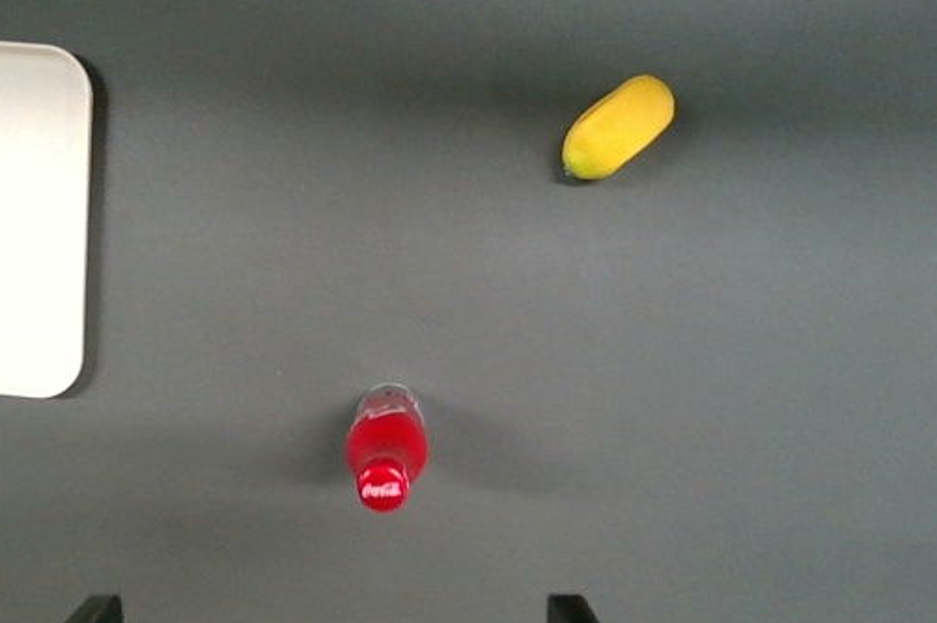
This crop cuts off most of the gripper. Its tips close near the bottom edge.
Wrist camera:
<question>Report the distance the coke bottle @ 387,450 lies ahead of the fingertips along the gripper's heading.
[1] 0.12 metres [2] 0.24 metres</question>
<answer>2</answer>
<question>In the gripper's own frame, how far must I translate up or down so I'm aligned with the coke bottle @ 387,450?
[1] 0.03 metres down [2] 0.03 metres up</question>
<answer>1</answer>
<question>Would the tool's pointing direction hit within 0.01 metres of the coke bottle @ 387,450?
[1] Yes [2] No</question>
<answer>2</answer>
